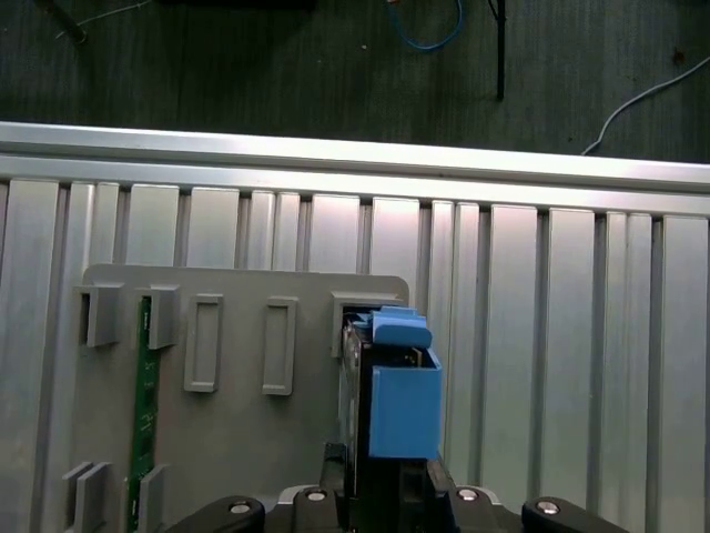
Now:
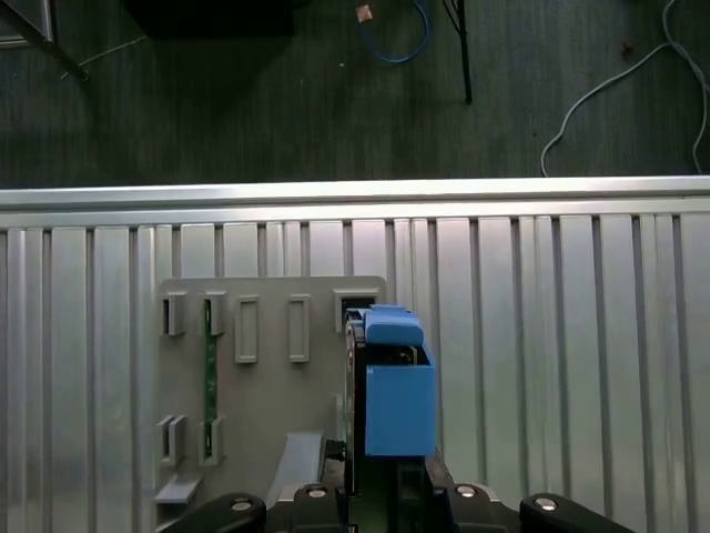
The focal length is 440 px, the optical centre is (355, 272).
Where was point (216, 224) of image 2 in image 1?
[182, 188]
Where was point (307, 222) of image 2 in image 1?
[311, 195]
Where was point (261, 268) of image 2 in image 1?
[240, 257]
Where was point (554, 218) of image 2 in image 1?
[655, 216]
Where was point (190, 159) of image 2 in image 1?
hidden
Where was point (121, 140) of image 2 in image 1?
[115, 111]
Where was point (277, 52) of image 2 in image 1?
[295, 28]
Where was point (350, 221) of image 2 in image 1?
[370, 198]
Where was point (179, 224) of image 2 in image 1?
[129, 184]
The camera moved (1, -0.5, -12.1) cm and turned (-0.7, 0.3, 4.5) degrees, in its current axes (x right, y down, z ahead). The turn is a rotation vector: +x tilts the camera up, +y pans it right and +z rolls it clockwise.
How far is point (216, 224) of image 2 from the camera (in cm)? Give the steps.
Match in image 1: (182, 188)
Lens distortion: small
Without the rotation = (182, 188) rotated by (0.7, -0.3, -4.5) degrees = (173, 196)
Disparity in x = 173 − 216 = -43 px
Pixels from centre = 173 − 355 = -182 px
Depth = (focal length × move right − pixels from centre × move ahead) / disparity = (440 × 1 − (-182) × (-12.1)) / (-43) = (440 − 2202.2) / (-43) = -1762.2 / (-43) = 41.0 cm
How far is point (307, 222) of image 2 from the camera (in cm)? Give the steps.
Match in image 1: (311, 195)
Lens distortion: small
Without the rotation = (311, 195) rotated by (0.7, -0.3, -4.5) degrees = (302, 193)
Disparity in y = 193 − 222 = -29 px
Pixels from centre = 193 − 272 = -79 px
Depth = (focal length × move down − pixels from centre × move ahead) / disparity = (440 × (-0.5) − (-79) × (-12.1)) / (-29) = (-220 − 955.9) / (-29) = -1175.9 / (-29) = 40.5 cm
